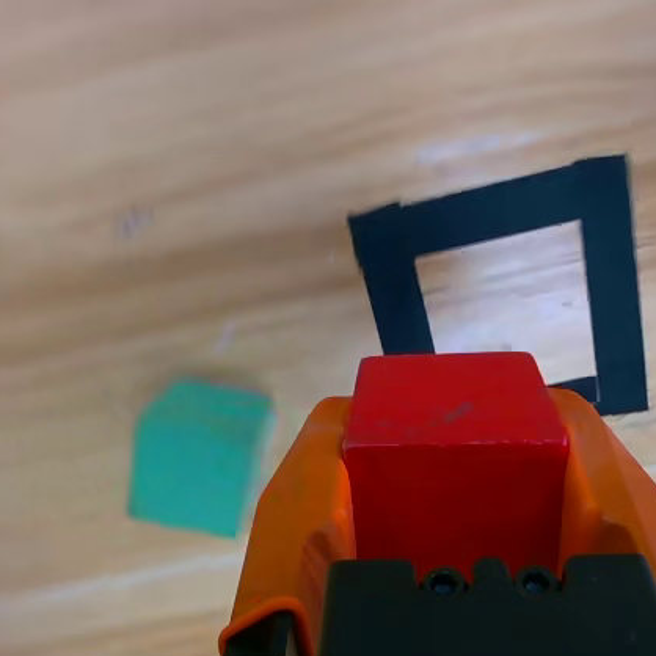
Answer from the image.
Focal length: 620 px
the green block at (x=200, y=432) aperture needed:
1.7 in.
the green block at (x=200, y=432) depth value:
8.3 in.
